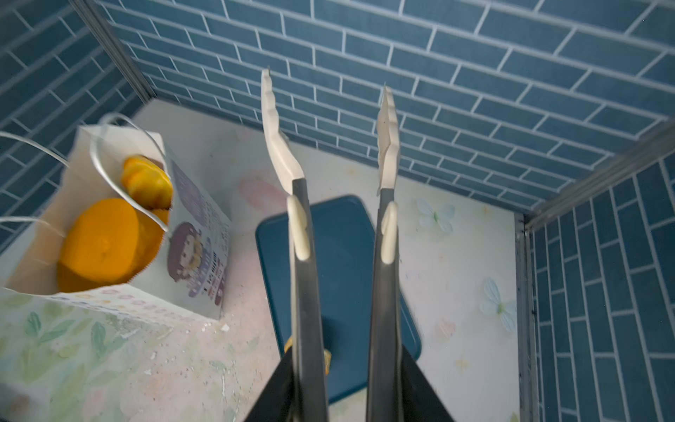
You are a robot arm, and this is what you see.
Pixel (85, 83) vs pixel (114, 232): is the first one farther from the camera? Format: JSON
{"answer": true}

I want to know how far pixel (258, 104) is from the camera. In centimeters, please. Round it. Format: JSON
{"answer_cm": 67}

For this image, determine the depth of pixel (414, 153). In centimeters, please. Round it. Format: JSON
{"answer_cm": 62}

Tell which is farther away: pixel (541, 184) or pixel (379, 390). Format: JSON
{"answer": "pixel (541, 184)"}

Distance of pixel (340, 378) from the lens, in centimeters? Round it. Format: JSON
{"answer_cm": 46}

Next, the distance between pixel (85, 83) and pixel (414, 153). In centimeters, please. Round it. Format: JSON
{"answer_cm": 88}

